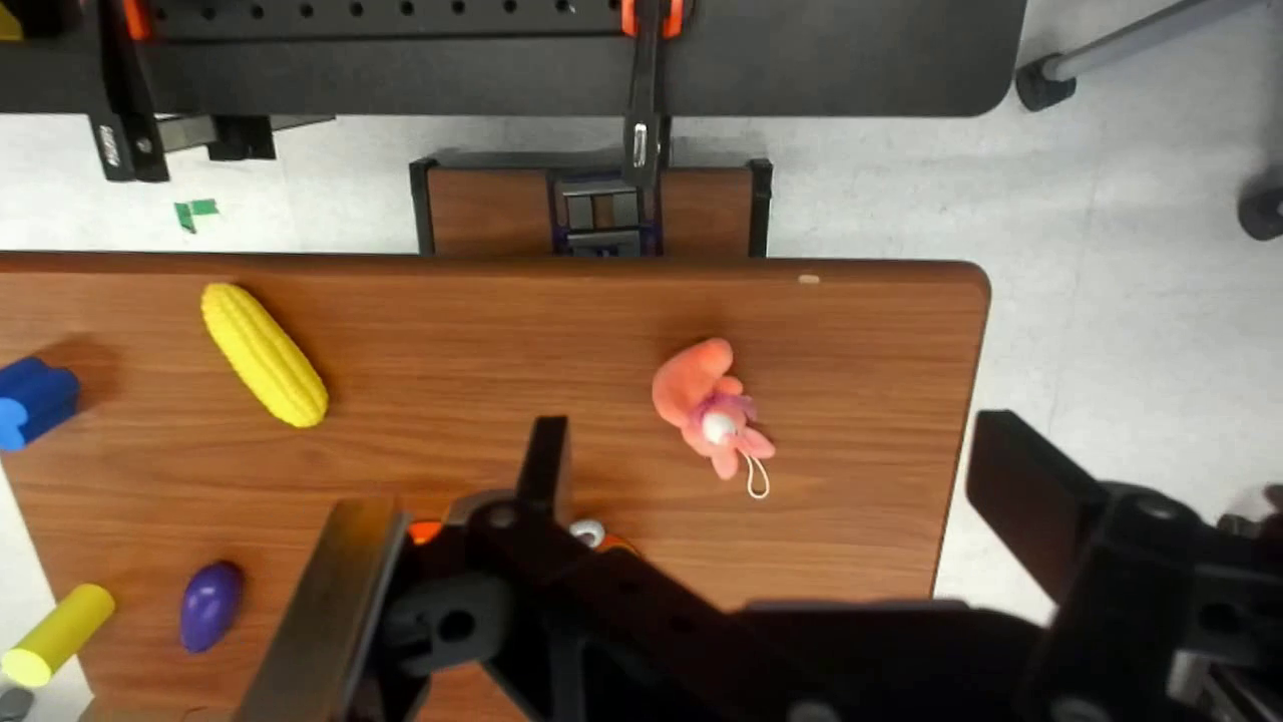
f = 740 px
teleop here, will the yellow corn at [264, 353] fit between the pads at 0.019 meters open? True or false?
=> False
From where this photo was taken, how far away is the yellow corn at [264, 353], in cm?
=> From the lens, the yellow corn at [264, 353] is about 41.7 centimeters away.
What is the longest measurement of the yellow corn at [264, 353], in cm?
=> In the real world, the longest dimension of the yellow corn at [264, 353] is about 9.7 centimeters.
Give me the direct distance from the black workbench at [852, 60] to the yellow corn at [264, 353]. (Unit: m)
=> The yellow corn at [264, 353] lies at a distance from the black workbench at [852, 60] of about 0.351 meters.
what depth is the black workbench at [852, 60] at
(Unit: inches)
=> Seen from the camera, the black workbench at [852, 60] lies at a depth of 13.9 inches.
